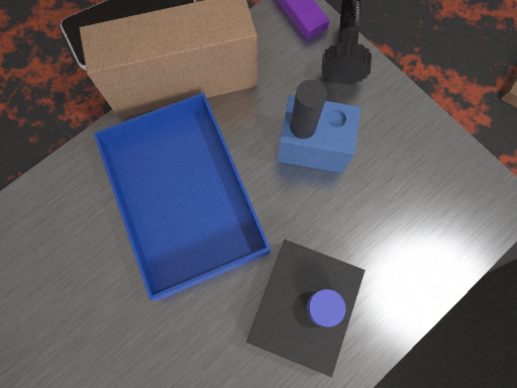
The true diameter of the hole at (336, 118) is 0.7 inches.
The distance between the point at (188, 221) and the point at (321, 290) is 5.5 inches.
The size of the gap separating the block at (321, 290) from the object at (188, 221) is 0.3 inches.
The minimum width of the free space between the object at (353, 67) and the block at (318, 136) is 2.0 inches.
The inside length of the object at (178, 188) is 6.2 inches.
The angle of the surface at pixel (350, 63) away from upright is 1 deg.
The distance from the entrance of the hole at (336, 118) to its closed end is 0.2 inches.
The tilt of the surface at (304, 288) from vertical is 90 deg.
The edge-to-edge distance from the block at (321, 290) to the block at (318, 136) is 3.1 inches.
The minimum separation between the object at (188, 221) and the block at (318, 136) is 1.7 inches.
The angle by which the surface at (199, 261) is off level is 0 deg.
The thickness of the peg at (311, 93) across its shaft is 0.9 inches.
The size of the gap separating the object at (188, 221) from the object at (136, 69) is 0.3 inches.
